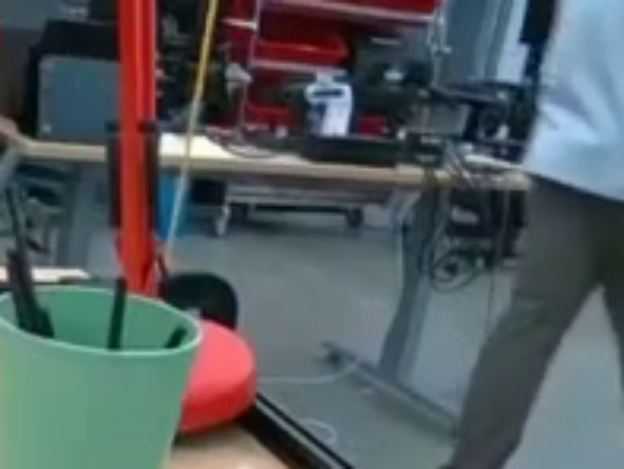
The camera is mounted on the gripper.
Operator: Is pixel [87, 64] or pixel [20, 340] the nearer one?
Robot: pixel [20, 340]
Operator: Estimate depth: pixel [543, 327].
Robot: approximately 244cm
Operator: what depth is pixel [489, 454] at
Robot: approximately 255cm
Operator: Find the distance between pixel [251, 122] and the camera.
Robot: approximately 302cm
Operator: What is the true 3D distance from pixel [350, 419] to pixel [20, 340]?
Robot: approximately 271cm
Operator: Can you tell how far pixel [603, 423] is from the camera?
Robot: approximately 345cm
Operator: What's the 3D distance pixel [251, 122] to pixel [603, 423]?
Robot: approximately 146cm
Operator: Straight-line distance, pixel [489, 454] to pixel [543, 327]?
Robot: approximately 34cm
